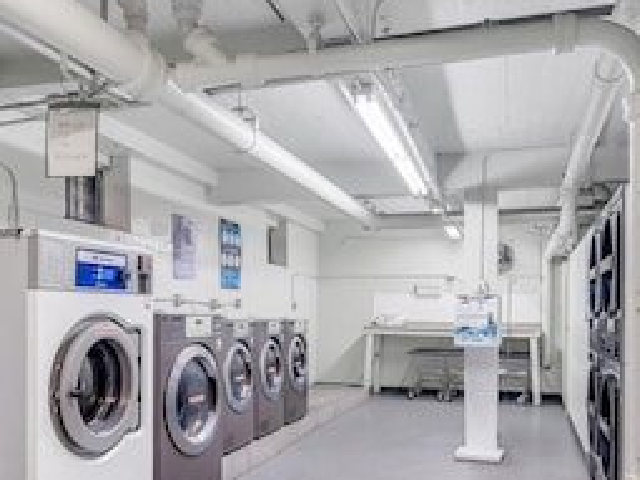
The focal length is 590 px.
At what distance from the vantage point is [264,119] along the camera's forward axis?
15.9 feet

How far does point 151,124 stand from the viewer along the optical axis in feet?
15.8

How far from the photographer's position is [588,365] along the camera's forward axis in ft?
16.1

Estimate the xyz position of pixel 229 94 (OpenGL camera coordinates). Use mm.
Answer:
(-575, 890, -3903)

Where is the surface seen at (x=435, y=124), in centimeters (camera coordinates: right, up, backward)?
(95, 90, -501)

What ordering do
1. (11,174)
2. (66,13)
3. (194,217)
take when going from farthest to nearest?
(194,217) > (11,174) > (66,13)

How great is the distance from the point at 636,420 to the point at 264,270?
5885 mm

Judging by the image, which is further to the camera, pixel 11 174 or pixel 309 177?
pixel 309 177

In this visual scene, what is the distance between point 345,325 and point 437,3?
265 inches

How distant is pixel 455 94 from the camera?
14.3 ft

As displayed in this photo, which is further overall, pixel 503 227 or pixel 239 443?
pixel 503 227

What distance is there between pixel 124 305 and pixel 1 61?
5.93 feet

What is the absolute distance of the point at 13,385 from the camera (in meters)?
2.23

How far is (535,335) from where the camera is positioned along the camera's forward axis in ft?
26.6

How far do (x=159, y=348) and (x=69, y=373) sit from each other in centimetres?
77

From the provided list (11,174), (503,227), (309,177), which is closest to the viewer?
(11,174)

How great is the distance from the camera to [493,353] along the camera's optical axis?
16.0ft

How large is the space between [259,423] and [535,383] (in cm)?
460

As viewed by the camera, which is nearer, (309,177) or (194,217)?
(309,177)

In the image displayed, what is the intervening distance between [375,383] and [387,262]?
6.18 feet

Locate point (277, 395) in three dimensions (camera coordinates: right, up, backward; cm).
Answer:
(-39, -145, -527)

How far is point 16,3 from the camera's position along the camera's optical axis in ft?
6.50

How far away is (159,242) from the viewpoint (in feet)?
17.6
